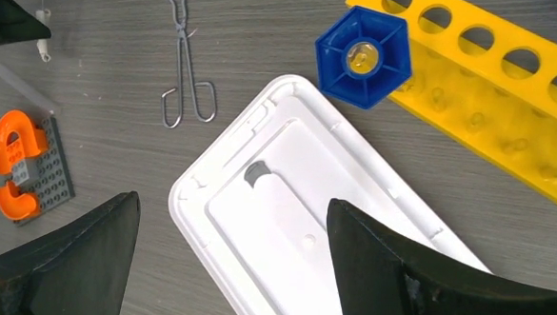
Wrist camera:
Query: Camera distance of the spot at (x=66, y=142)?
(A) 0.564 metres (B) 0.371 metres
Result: A
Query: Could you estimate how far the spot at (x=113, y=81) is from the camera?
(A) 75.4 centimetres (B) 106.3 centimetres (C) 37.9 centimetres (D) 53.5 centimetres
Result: D
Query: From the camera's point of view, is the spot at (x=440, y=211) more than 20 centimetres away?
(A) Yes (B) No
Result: A
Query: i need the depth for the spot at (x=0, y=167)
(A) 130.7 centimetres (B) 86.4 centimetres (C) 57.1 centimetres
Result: C
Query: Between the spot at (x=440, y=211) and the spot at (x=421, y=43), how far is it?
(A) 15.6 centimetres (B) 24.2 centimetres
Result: A
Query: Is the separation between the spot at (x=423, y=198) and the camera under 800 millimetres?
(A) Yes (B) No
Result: A
